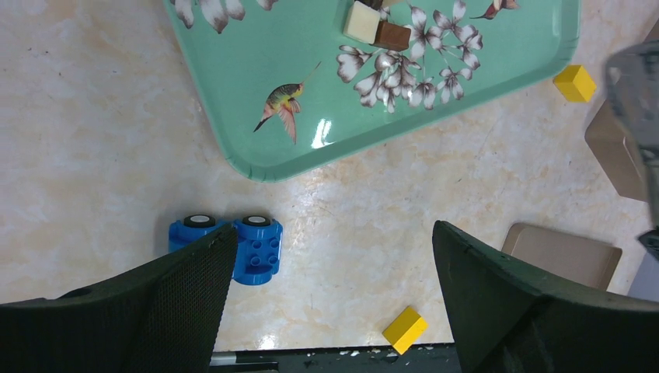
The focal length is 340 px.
1. For this image, is the camera closer to the point at (338,270) or not, when compared with the green tray located at (257,86)? Yes or no?
no
2. which of the point at (322,141) and the point at (526,19) does the camera see from farther away
The point at (526,19) is the farther one.
3. The point at (563,332) is it farther from camera than the point at (445,80)? Yes or no?
no
4. Estimate how far the green tray located at (257,86) lies from the point at (563,332) in the physical scene. Measure in mm.
The distance is about 267 mm.
5. Give me the range from the camera to the point at (218,339). Measure in mm.
331 mm, roughly.
6. Find the depth of the point at (378,51). Measure in mm.
It's roughly 317 mm from the lens.
